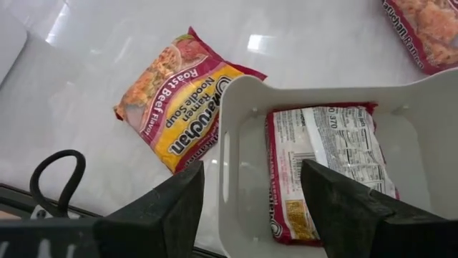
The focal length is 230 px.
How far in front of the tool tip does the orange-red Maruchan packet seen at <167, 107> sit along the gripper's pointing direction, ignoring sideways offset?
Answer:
5.4 in.
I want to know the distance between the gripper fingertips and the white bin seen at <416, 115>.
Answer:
8.4 in.
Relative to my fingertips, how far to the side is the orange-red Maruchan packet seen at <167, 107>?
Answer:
Left by 3.0 in.
